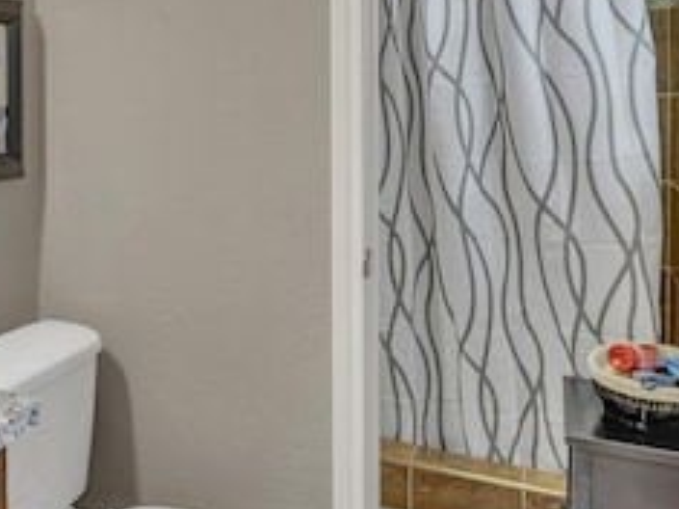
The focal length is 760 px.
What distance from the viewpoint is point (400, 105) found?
8.77 feet

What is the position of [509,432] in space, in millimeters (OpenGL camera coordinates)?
(495, -536, -2779)

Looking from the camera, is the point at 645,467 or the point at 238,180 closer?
the point at 238,180

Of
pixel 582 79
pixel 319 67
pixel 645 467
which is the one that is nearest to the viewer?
pixel 319 67

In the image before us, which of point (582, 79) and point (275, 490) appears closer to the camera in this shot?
point (275, 490)

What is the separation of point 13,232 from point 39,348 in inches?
12.2

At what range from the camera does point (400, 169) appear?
2713 mm

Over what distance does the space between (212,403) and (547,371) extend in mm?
1309

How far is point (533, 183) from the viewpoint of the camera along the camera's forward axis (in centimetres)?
263

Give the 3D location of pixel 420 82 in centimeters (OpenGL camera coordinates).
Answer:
(26, 58, -263)

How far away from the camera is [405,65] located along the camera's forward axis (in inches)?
104

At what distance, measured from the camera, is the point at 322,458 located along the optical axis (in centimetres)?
175

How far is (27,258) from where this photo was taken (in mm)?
1767

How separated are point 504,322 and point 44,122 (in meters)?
1.64

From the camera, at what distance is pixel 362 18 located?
1.55m

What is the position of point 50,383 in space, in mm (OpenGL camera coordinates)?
(-590, -266, -1526)

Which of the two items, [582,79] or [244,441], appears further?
[582,79]

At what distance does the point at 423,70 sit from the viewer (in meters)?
2.62

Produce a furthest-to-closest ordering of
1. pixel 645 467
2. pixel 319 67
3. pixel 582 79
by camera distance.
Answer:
1. pixel 582 79
2. pixel 645 467
3. pixel 319 67

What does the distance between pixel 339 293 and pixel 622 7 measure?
1.45 meters

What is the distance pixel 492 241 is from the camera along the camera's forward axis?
269 cm

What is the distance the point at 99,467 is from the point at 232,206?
74cm

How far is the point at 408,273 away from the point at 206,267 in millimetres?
1164
